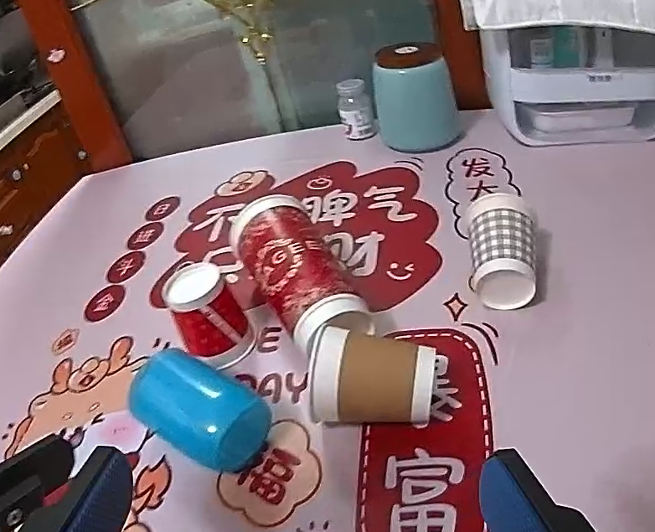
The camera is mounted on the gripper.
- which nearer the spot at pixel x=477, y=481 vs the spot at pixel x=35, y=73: the spot at pixel x=477, y=481
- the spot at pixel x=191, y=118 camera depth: 91 cm
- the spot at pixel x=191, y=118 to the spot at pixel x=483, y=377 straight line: 74 cm
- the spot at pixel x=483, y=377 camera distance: 39 cm
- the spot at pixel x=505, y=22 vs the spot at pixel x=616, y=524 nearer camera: the spot at pixel x=616, y=524
